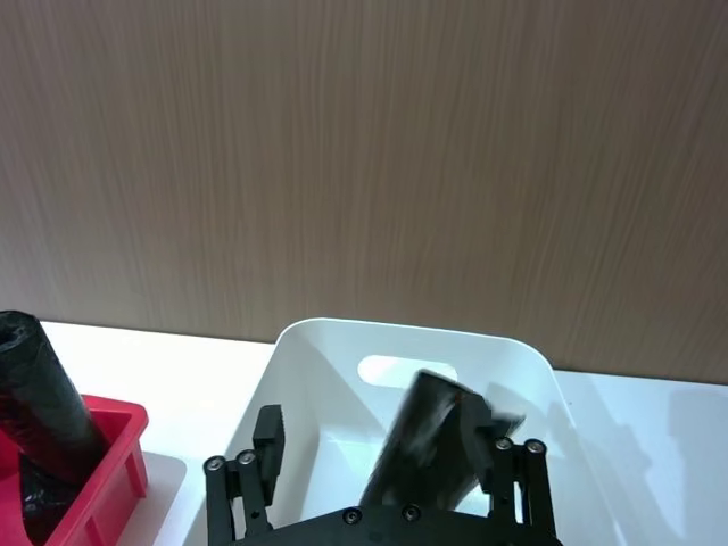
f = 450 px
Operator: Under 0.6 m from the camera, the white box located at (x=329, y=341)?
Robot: Yes
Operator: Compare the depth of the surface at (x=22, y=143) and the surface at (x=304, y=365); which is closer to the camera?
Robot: The surface at (x=304, y=365)
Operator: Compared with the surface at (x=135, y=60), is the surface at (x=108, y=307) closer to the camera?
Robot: No
